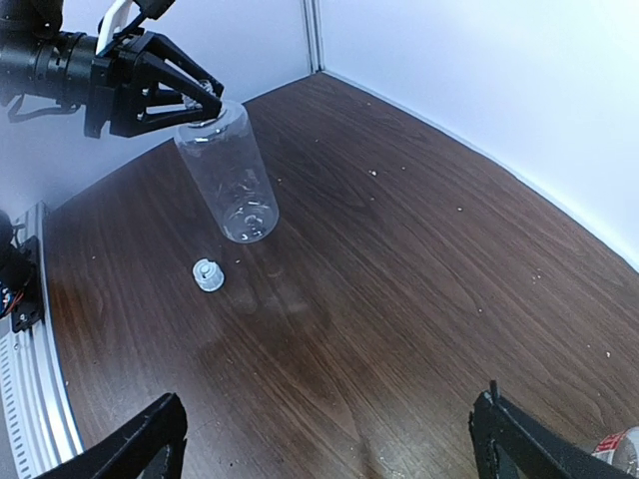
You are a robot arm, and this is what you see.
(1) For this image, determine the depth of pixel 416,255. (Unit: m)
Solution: I'd say 0.401 metres.
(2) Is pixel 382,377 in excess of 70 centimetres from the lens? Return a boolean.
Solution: false
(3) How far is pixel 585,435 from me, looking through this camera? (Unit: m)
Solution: Its depth is about 0.239 metres.
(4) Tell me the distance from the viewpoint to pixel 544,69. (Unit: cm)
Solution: Around 36.6 centimetres.
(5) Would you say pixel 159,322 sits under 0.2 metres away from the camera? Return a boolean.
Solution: false
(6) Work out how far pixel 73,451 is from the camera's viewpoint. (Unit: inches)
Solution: Estimated at 10.2 inches.
